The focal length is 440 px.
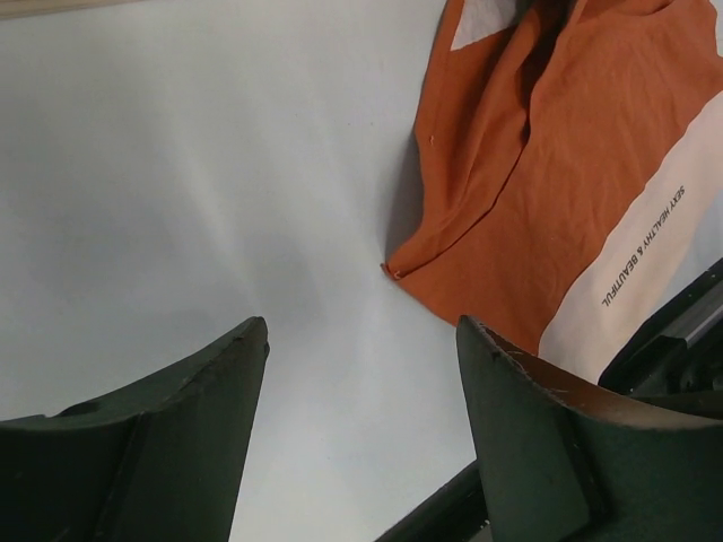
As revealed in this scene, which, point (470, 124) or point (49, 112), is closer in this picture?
point (49, 112)

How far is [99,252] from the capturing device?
15.1 centimetres

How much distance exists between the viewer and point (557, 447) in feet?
0.239

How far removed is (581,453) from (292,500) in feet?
0.538

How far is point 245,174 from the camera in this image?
172mm

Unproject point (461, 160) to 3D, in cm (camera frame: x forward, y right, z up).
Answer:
(21.6, 4.7, 5.6)

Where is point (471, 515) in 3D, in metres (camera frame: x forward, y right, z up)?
(0.261, 0.063, -0.144)

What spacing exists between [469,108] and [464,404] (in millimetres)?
156

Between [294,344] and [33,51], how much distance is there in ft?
0.442

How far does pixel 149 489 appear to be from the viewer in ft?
0.228

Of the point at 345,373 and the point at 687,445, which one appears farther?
the point at 345,373

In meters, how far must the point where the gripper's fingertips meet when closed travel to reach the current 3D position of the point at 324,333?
0.050

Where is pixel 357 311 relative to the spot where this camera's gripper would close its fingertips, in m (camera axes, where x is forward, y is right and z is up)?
(0.054, -0.002, 0.001)

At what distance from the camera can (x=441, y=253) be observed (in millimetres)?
222

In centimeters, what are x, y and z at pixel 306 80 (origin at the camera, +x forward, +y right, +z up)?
(18.1, -2.4, 8.0)

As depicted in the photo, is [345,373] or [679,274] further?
[679,274]

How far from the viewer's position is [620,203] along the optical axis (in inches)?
11.16

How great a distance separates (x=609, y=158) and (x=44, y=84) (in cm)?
28.9

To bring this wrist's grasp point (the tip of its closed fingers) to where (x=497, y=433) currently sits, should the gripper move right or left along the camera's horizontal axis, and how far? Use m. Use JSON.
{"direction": "right", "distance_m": 0.034}

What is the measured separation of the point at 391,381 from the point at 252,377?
9.9 cm

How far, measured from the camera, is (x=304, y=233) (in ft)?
0.612

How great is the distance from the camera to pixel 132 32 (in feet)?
0.491

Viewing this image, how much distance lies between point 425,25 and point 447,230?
9.8 cm

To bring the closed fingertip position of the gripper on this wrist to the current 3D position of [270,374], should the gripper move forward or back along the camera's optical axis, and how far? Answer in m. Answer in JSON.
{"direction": "forward", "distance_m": 0.036}

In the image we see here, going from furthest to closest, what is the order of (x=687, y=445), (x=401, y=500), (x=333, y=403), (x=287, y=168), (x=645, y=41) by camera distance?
(x=645, y=41) > (x=401, y=500) > (x=333, y=403) > (x=287, y=168) > (x=687, y=445)

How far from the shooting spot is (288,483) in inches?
7.65

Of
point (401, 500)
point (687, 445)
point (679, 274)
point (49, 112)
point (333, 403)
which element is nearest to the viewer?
point (687, 445)
